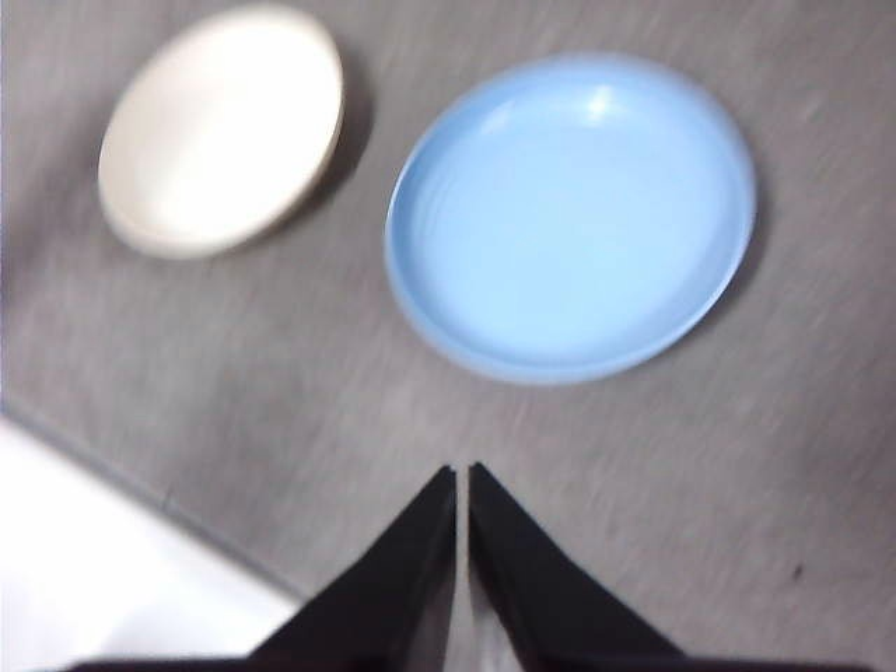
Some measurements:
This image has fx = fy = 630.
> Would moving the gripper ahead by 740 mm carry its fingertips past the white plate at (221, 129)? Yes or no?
Yes
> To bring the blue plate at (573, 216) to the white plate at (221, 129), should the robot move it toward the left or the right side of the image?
Left
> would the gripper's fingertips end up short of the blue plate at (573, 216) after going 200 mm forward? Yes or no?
Yes
